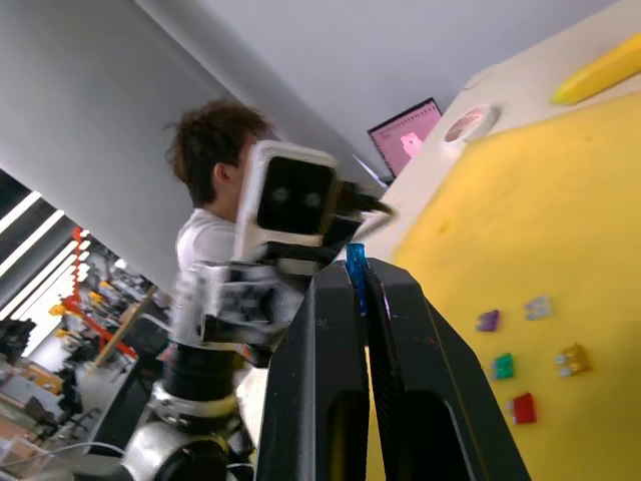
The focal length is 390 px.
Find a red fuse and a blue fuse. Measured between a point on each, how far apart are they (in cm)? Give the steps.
Red fuse: pixel (522, 406), depth ≈ 24.2 cm
Blue fuse: pixel (357, 263), depth ≈ 9.6 cm
Offset in the image plane ≈ 15.2 cm
Depth offset = 24.2 - 9.6 = 14.6 cm
Straight-line distance = √(offset in the image plane² + depth offset²) = √(15.2² + 14.6²) = 21.1 cm
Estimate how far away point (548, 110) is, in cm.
52.5
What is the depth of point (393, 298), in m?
0.074
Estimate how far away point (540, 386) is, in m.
0.243
